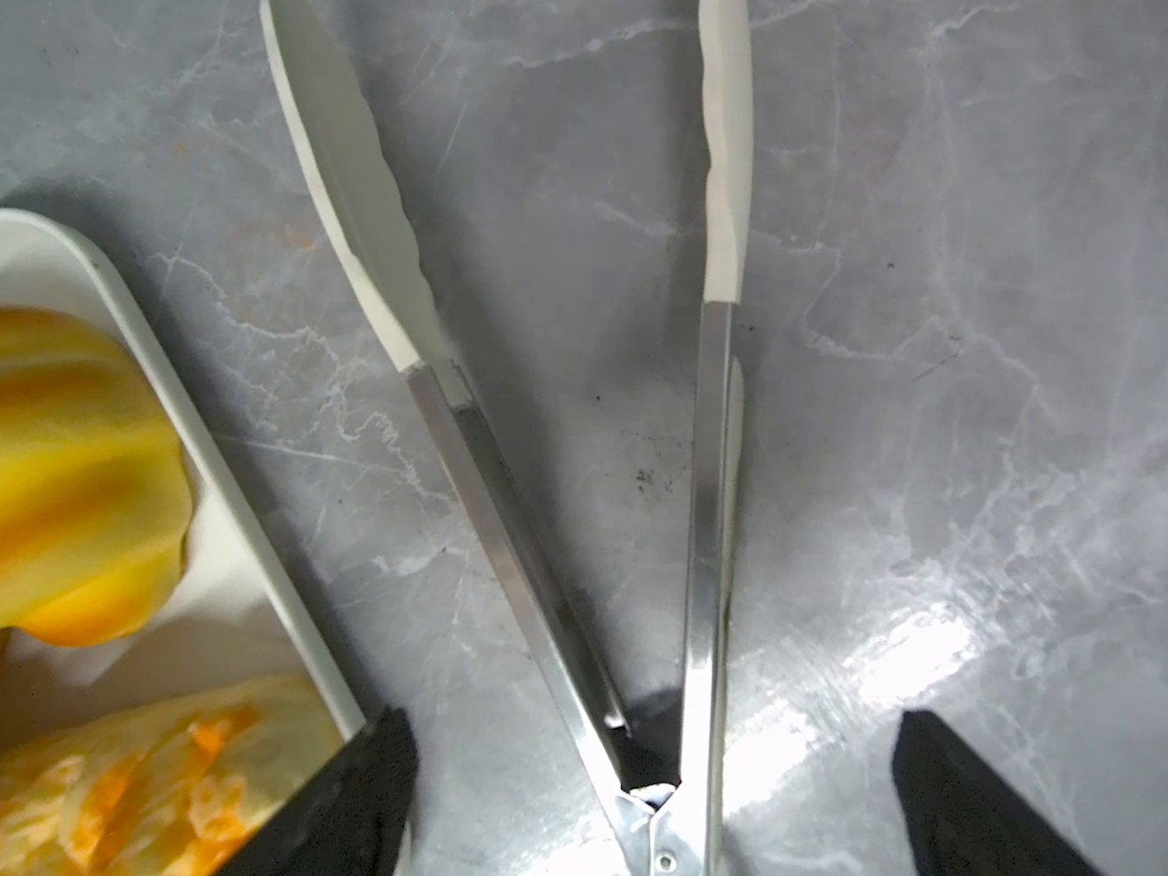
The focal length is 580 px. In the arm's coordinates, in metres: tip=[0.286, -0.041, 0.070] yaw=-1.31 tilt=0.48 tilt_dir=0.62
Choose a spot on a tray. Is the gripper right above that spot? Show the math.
Tray: at (234, 627)
Spot straight below the gripper: (673, 643)
Gap right in the picture ~ -0.129 m
Gap up in the picture ~ -0.009 m, after correcting for the viewing angle (in raw pixels, the point is above the landing spot)
Picture right, in the arm's axes = (cos(yaw), sin(yaw)) = (cos(-1.31), sin(-1.31)) = (0.258, -0.966)
Picture up, in the arm's axes = (-sin(yaw), cos(yaw)) = (0.966, 0.258)
Move = gap right * picture right + gap up * picture up = -0.129 * (0.258, -0.966) + (-0.009) * (0.966, 0.258) = (-0.042, 0.122) m
Target = tip + move = (0.286, -0.041) + (-0.042, 0.122) = (0.244, 0.081) m
Length of the move = sqrt((-0.042)**2 + 0.122**2) = 0.129 m
Lined up (within 0.02 m)? 0.129 >= 0.02, so no
